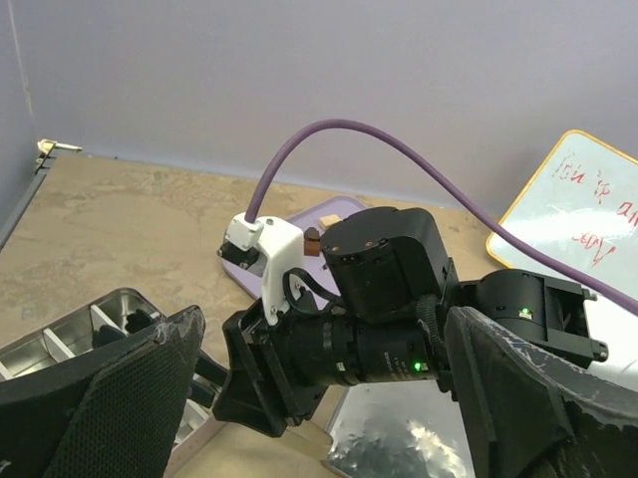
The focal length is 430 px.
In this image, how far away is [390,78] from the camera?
2.321 feet

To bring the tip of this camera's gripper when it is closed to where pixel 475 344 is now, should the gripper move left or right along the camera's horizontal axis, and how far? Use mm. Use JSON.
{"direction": "right", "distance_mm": 43}

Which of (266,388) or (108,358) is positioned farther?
(266,388)

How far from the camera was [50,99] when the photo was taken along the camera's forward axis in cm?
69.3

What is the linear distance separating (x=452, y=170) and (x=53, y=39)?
2.224 feet

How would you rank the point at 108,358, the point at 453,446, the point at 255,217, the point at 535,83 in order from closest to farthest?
the point at 108,358
the point at 255,217
the point at 453,446
the point at 535,83

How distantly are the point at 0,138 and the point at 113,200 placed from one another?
154 millimetres

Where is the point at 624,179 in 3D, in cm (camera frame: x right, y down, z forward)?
(53.0, -10.3, 69.5)

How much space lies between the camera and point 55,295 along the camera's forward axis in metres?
0.523

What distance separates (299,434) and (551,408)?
0.345 meters

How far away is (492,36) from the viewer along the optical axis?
672mm

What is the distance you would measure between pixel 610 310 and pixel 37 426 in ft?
0.918

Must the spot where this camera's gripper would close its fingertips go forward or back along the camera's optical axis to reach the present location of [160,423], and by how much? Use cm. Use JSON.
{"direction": "back", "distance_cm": 2.9}

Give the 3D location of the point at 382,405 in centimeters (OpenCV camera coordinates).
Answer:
(7.7, 20.0, 50.7)

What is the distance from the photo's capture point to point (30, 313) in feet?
1.640

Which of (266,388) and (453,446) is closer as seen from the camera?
(266,388)

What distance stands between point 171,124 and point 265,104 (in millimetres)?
161

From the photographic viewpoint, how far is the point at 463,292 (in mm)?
290

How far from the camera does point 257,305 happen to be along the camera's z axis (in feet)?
1.046

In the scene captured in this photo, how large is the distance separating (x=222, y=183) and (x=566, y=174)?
611 mm

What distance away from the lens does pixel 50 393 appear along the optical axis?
0.078 meters

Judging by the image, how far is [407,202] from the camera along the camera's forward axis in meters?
0.872

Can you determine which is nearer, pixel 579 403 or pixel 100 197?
pixel 579 403

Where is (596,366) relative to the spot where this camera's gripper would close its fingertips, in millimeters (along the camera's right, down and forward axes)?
(144, 42, 67)

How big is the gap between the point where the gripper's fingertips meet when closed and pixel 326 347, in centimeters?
15.7

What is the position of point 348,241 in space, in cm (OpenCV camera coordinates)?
(1.8, 0.2, 25.7)

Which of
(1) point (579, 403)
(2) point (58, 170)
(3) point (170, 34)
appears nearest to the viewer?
(1) point (579, 403)
